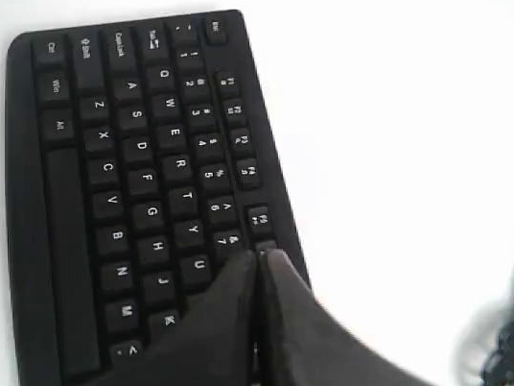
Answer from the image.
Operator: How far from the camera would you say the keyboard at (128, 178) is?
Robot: 9.7 in
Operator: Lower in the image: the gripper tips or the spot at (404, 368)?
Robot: the spot at (404, 368)
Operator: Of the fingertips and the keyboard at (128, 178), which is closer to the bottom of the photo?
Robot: the fingertips
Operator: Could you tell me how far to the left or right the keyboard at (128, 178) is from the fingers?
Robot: 2.5 in left
